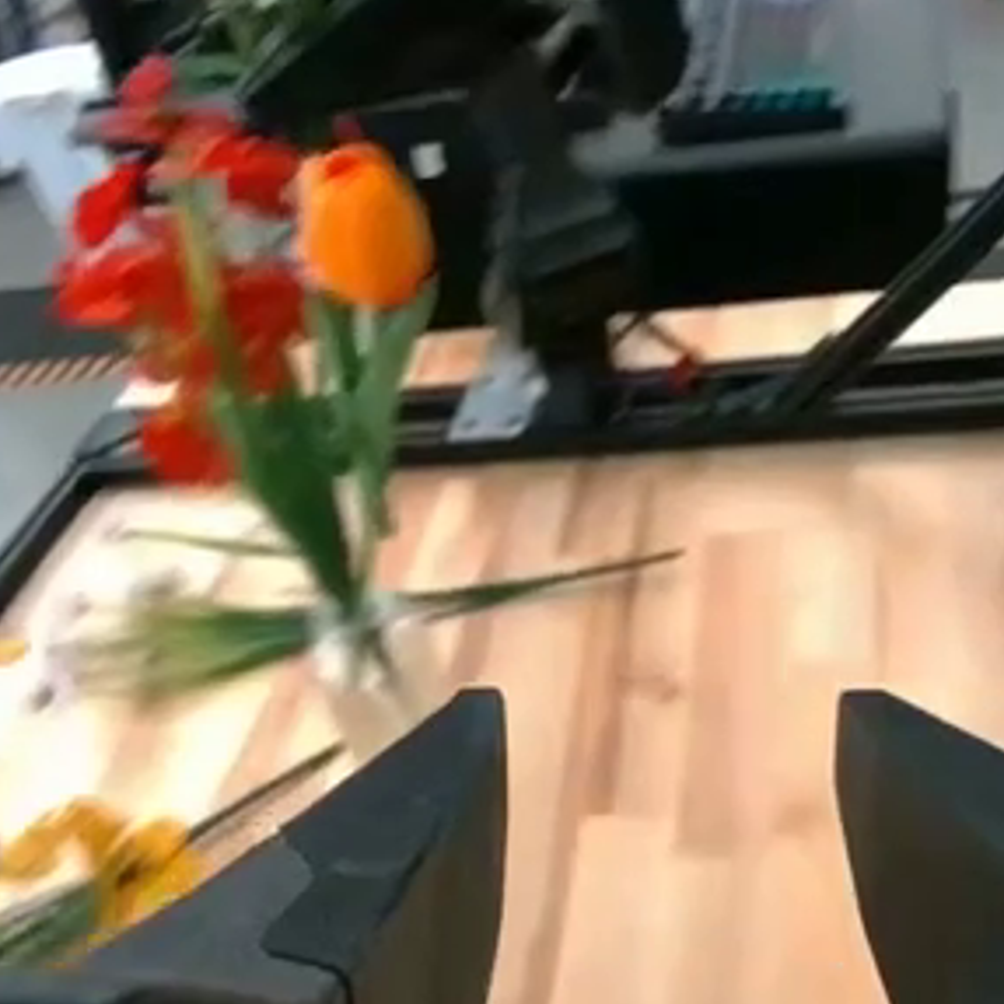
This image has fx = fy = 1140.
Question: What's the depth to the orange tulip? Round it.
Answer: About 31 centimeters.

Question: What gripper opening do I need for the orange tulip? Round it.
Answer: About 4 centimeters, judging by the image.

